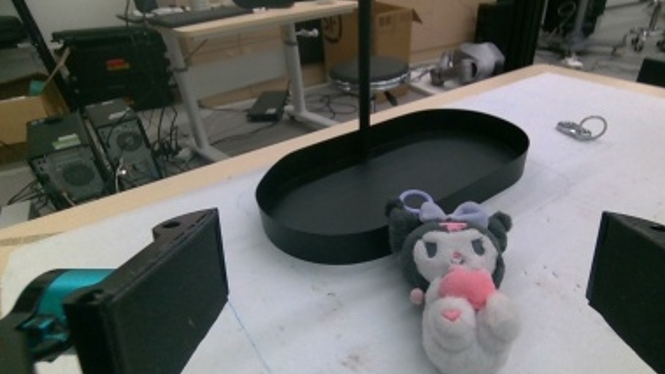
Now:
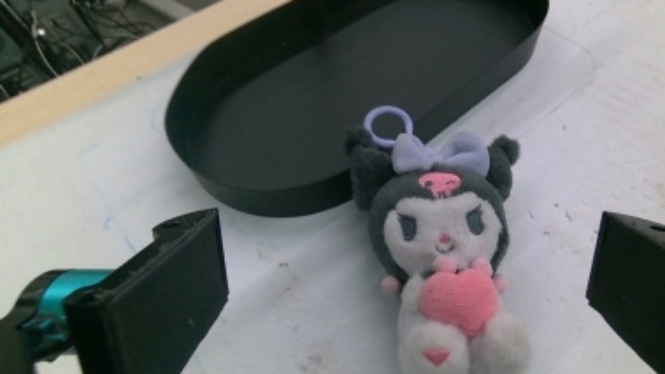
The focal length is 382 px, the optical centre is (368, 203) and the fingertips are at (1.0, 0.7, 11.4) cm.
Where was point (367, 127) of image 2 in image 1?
[401, 200]
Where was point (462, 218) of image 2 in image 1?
[468, 242]
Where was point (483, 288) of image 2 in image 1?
[485, 278]
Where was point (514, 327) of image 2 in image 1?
[507, 300]
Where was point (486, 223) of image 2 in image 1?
[486, 248]
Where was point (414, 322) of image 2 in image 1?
[435, 301]
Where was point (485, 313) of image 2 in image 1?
[486, 292]
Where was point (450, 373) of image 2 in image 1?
[461, 326]
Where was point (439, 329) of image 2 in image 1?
[453, 299]
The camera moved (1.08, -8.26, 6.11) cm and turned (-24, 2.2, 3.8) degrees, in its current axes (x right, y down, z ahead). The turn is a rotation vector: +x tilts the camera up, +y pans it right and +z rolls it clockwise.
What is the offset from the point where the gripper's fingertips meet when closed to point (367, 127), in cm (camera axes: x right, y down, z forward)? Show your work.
In image 1: (401, 200)
Lens distortion: small
Corrected for the turn = (401, 200) rotated by (24, -2.2, -3.8) degrees = (383, 28)
Shift in y = 28 − 127 = -99 px
Pixels from centre = 28 − 203 = -175 px
Depth = (focal length × move down − pixels from centre × move ahead) / shift = (382 × (-8.26) − (-175) × 6.11) / (-99) = (-3155.32 − (-1069.25)) / (-99) = -2086.07 / (-99) = 21.1 cm
Right of the camera = (x − centre x) × depth / focal length = (367 − 368) × 21.1 / 382 = -0.1 cm
Down from the camera = (y − centre y) × depth / focal length = (127 − 203) × 21.1 / 382 = -4.2 cm
Offset = (right, down, depth) − fingertips = (-0.1, -4.2, 21.1) − (1.0, 0.7, 11.4) = (-1.1, -4.9, 9.7) cm
Between the fingers? no
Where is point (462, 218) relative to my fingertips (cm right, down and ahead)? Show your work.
In image 1: (468, 242)
Lens distortion: small
Corrected for the turn = (468, 242) rotated by (24, -2.2, -3.8) degrees = (454, 71)
Shift in y = 71 − 218 = -147 px
Pixels from centre = 71 − 203 = -132 px
Depth = (focal length × move down − pixels from centre × move ahead) / shift = (382 × (-8.26) − (-132) × 6.11) / (-147) = (-3155.32 − (-806.52)) / (-147) = -2348.8 / (-147) = 16.0 cm
Right of the camera = (x − centre x) × depth / focal length = (462 − 368) × 16.0 / 382 = 3.9 cm
Down from the camera = (y − centre y) × depth / focal length = (218 − 203) × 16.0 / 382 = 0.6 cm
Offset = (right, down, depth) − fingertips = (3.9, 0.6, 16.0) − (1.0, 0.7, 11.4) = (2.9, -0.1, 4.6) cm
Between the fingers? no
